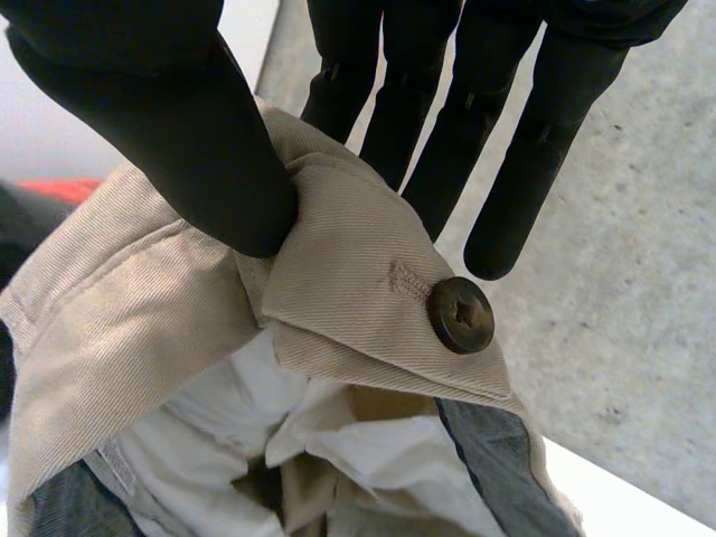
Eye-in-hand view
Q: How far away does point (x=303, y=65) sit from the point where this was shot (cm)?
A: 73.2 centimeters
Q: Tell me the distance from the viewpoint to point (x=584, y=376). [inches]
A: 23.3 inches
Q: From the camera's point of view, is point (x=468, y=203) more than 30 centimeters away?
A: yes
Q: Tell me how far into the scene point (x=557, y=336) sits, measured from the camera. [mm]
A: 609 millimeters
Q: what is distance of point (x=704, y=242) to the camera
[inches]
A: 20.7 inches
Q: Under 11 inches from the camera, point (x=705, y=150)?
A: no
